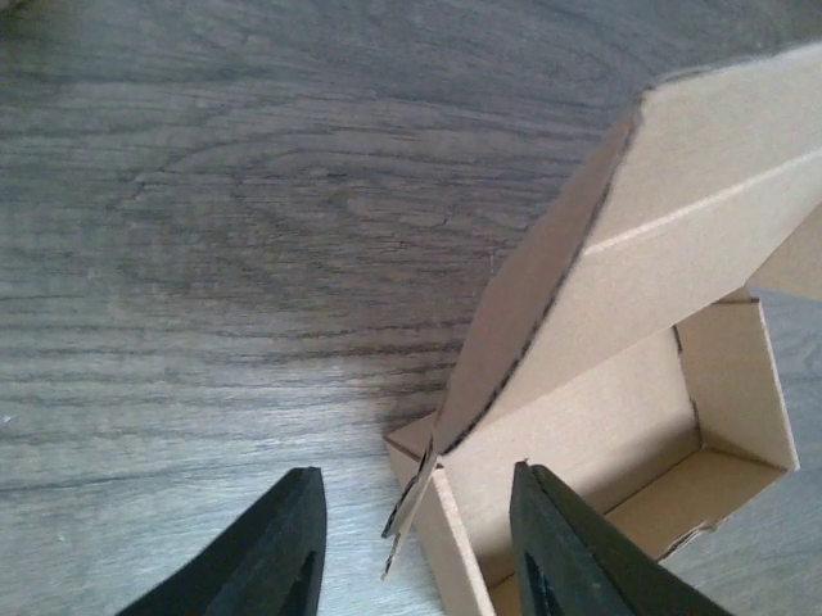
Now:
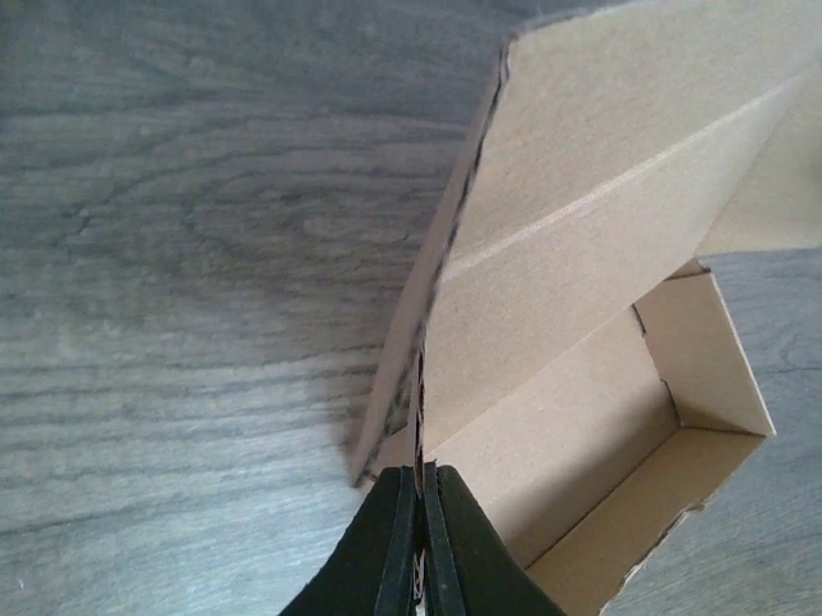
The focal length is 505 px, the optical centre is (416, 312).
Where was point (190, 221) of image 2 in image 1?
[239, 193]
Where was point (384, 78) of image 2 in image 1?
[430, 67]
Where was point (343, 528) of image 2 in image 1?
[372, 505]
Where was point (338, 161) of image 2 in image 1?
[382, 143]
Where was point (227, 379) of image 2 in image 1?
[267, 349]
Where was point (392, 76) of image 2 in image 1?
[437, 65]
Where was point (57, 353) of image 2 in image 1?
[107, 313]
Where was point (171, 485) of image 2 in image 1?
[208, 451]
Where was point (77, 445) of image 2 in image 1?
[121, 405]
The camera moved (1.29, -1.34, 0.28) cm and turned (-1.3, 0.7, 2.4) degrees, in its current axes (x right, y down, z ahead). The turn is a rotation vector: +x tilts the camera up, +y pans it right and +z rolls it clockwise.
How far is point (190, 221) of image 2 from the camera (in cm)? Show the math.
In image 1: (239, 193)
Lens distortion: small
Without the rotation = (239, 193) rotated by (1.3, -0.7, -2.4) degrees = (226, 188)
Parallax in x = 226 - 190 = 36 px
Pixels from centre = 226 - 416 = -190 px
Depth = (focal length * move right - pixels from centre * move ahead) / parallax = (505 * 1.29 - (-190) * 0.28) / 36 = (651.45 - (-53.2)) / 36 = 704.65 / 36 = 19.6 cm
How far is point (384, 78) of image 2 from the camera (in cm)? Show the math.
In image 1: (430, 67)
Lens distortion: small
Without the rotation = (430, 67) rotated by (1.3, -0.7, -2.4) degrees = (413, 52)
Parallax in x = 413 - 384 = 29 px
Pixels from centre = 413 - 416 = -3 px
Depth = (focal length * move right - pixels from centre * move ahead) / parallax = (505 * 1.29 - (-3) * 0.28) / 29 = (651.45 - (-0.84)) / 29 = 652.29 / 29 = 22.5 cm
